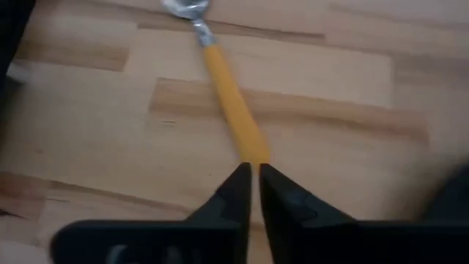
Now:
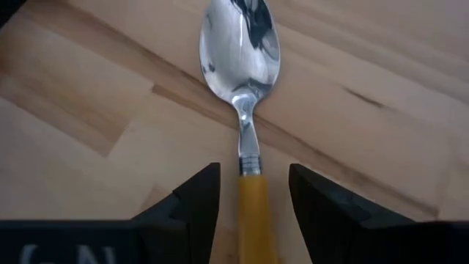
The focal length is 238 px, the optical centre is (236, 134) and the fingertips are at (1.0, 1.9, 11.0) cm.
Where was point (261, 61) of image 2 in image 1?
out of view
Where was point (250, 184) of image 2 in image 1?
[212, 50]
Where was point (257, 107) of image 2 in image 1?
[206, 14]
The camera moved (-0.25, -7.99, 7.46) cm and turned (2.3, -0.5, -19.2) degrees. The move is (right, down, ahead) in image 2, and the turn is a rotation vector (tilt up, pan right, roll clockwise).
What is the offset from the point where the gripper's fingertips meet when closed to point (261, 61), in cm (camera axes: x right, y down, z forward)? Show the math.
In image 1: out of view, so can't triangulate
Depth ≈ 12.4 cm
Right of the camera = (x − centre x) × depth / focal length = (261 − 236) × 12.4 / 238 = 1.3 cm
Down from the camera = (y − centre y) × depth / focal length = (61 − 134) × 12.4 / 238 = -3.8 cm
Offset = (right, down, depth) − fingertips = (1.3, -3.8, 12.4) − (1.0, 1.9, 11.0) = (0.3, -5.7, 1.4) cm
Is that point where the fingertips would close? no
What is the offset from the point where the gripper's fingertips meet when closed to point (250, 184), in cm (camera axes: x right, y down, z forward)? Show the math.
In image 1: (212, 50)
Lens distortion: small
Without the rotation = (212, 50) rotated by (-2.3, 0.5, 19.2) degrees = (241, 58)
Shift in y = 58 − 184 = -126 px
Pixels from centre = 58 − 134 = -76 px
Depth = (focal length × move down − pixels from centre × move ahead) / shift = (238 × (-7.99) − (-76) × 7.46) / (-126) = (-1901.62 − (-566.96)) / (-126) = -1334.66 / (-126) = 10.6 cm
Right of the camera = (x − centre x) × depth / focal length = (250 − 236) × 10.6 / 238 = 0.6 cm
Down from the camera = (y − centre y) × depth / focal length = (184 − 134) × 10.6 / 238 = 2.2 cm
Offset = (right, down, depth) − fingertips = (0.6, 2.2, 10.6) − (1.0, 1.9, 11.0) = (-0.4, 0.3, -0.4) cm
Is that point where the fingertips would close? yes
